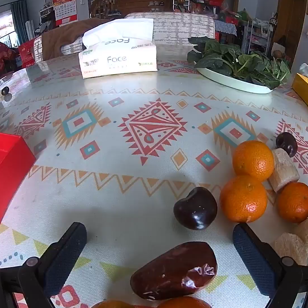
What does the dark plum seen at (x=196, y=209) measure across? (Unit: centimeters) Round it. Close to 3 centimeters.
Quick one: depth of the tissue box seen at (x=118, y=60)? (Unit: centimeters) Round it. 24 centimeters or so.
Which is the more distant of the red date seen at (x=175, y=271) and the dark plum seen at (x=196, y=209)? It's the dark plum.
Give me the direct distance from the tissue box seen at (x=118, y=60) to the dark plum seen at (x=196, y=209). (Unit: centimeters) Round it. Roughly 28 centimeters.
